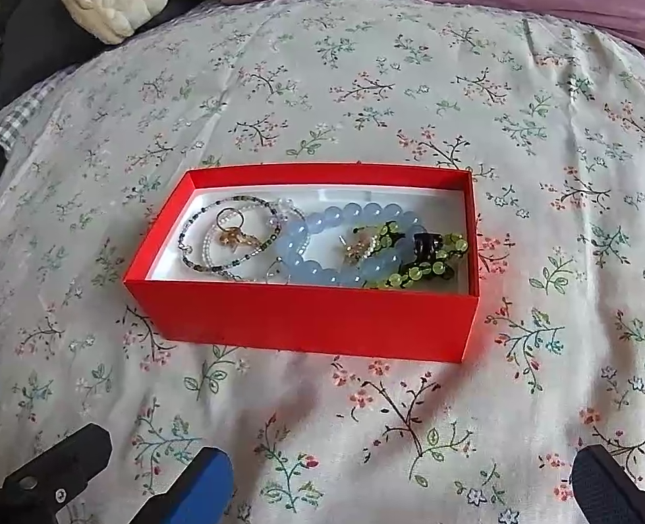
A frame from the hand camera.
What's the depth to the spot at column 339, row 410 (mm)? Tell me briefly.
The spot at column 339, row 410 has a depth from the camera of 194mm.
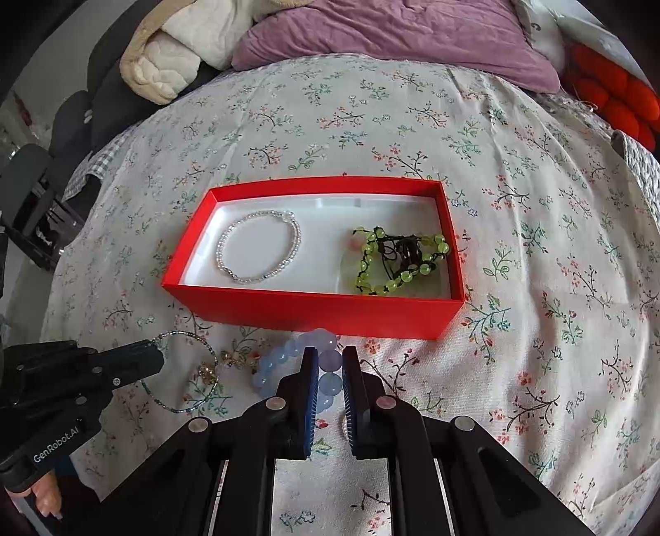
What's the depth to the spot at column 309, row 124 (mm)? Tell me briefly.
The spot at column 309, row 124 has a depth from the camera of 277mm.
